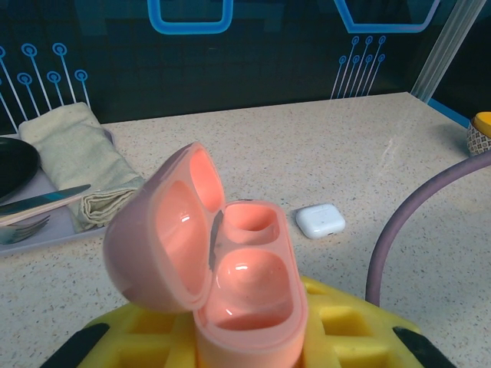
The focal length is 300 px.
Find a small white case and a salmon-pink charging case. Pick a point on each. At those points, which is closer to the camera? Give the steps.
Small white case: at (321, 219), depth ≈ 37.4 cm
Salmon-pink charging case: at (249, 294), depth ≈ 6.5 cm
Comparison: 6.5 < 37.4
Closer to the camera: salmon-pink charging case
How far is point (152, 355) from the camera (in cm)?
6.1
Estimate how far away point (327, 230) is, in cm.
36.7
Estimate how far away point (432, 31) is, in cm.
67.8
